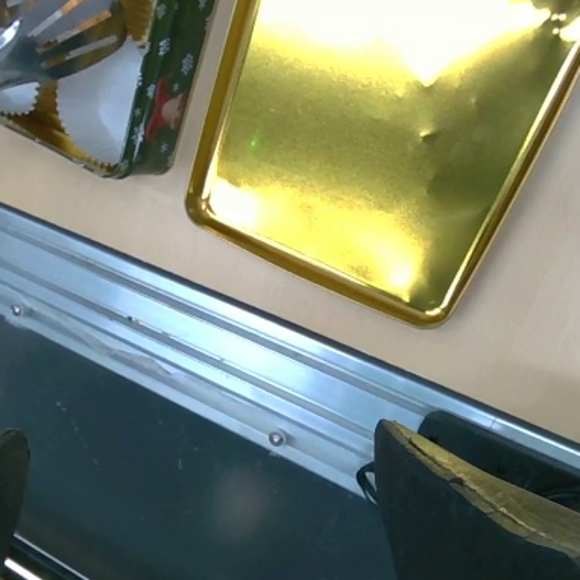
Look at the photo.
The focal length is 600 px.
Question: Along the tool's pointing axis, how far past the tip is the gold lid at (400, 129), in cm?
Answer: 21.4 centimetres.

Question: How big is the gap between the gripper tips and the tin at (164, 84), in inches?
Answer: 10.1 inches.

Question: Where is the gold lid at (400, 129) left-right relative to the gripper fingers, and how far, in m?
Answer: Right: 0.101 metres.

